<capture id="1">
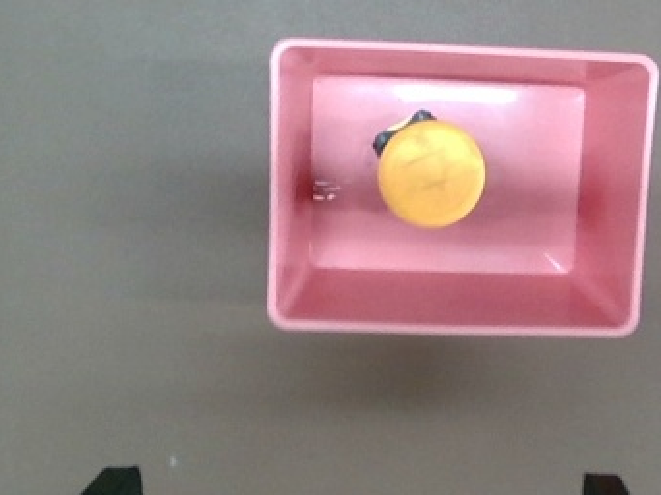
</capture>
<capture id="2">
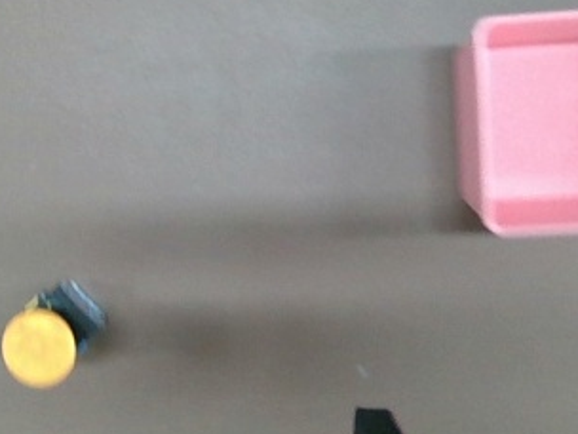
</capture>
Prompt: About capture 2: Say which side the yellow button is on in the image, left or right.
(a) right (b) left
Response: (b)

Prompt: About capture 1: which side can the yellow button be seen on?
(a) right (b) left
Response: (a)

